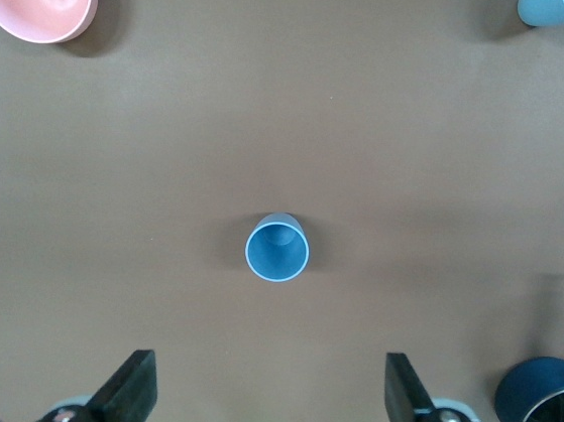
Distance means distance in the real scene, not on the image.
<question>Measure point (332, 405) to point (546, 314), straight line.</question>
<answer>approx. 384 millimetres</answer>
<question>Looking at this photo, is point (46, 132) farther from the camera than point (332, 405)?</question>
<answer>no</answer>
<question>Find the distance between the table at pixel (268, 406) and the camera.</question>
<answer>approx. 663 millimetres</answer>
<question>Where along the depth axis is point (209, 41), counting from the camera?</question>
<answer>approx. 530 millimetres</answer>
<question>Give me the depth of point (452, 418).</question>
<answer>approx. 99 millimetres</answer>
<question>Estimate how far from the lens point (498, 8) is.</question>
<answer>approx. 505 millimetres</answer>
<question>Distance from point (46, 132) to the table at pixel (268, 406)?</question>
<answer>approx. 553 millimetres</answer>
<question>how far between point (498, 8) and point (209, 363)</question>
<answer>approx. 677 millimetres</answer>
